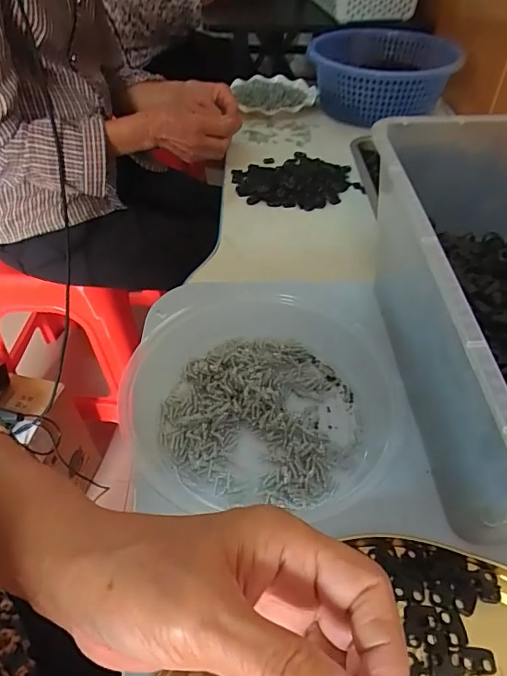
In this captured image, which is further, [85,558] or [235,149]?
[235,149]

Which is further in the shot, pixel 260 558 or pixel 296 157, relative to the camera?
pixel 296 157

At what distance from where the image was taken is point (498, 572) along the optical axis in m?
0.28

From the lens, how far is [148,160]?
903mm

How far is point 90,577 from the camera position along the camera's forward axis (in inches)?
6.57

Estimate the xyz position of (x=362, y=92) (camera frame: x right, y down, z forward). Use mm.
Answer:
(187, -423, 804)

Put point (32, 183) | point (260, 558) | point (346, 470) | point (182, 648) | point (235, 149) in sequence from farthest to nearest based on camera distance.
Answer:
point (235, 149), point (32, 183), point (346, 470), point (260, 558), point (182, 648)

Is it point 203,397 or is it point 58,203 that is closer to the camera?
point 203,397

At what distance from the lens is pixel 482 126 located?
367 mm

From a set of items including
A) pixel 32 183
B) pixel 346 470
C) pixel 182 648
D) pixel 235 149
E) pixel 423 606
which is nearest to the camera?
pixel 182 648

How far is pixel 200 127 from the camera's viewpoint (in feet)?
2.25

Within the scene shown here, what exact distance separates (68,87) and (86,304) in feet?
1.17

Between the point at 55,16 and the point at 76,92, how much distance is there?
0.10 metres

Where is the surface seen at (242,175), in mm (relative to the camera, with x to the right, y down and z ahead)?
(-17, -254, 731)

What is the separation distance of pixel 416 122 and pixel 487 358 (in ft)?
0.75

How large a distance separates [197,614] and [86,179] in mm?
674

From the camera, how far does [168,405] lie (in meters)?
0.35

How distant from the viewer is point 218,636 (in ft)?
0.48

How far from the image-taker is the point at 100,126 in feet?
2.18

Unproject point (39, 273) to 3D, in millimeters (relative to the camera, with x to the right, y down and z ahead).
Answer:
(-363, -110, 793)

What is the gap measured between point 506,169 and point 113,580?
1.408 feet

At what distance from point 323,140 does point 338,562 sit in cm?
76.7

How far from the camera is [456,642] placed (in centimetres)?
25.8
